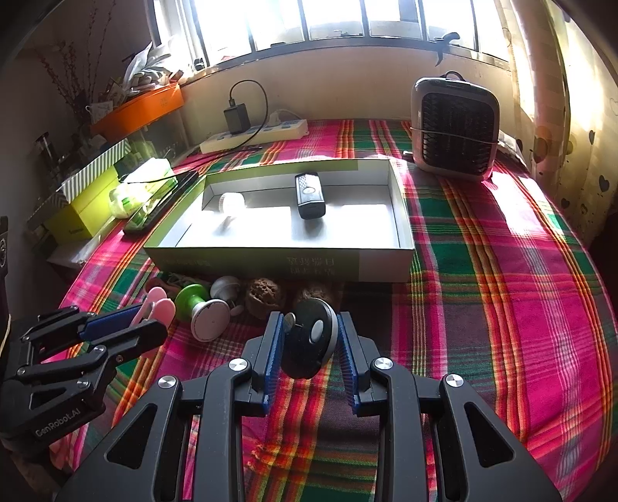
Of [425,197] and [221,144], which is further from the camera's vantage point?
[221,144]

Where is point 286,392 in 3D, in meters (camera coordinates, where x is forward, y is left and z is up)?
(0.130, 0.013, -0.082)

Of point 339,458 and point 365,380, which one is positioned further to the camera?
point 339,458

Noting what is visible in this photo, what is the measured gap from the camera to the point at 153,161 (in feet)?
1.232

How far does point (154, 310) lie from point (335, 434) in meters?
0.132

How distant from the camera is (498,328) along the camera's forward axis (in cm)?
12.7

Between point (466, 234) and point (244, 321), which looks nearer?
point (244, 321)

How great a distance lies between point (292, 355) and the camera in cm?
10.7

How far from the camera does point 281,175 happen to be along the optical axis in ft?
0.919

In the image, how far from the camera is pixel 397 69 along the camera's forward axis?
38.6cm

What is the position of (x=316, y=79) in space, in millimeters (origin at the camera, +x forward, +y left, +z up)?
(449, -23, 430)

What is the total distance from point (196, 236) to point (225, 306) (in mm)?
131

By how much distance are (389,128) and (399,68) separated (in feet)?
0.544

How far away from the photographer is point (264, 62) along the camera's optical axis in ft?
1.409

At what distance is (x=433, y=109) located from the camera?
0.211 meters

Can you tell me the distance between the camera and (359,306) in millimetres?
166

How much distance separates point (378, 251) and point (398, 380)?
0.316ft

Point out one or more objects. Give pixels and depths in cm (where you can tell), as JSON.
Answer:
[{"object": "white roll", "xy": [230, 203], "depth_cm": 25.6}, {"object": "charger", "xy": [237, 119], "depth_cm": 44.7}, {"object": "open green-sided box", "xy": [348, 263], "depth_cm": 16.4}, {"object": "yellow-green box", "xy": [87, 211]}, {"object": "white cap", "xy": [228, 288], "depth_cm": 17.1}, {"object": "small heater", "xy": [454, 129], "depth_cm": 21.3}]
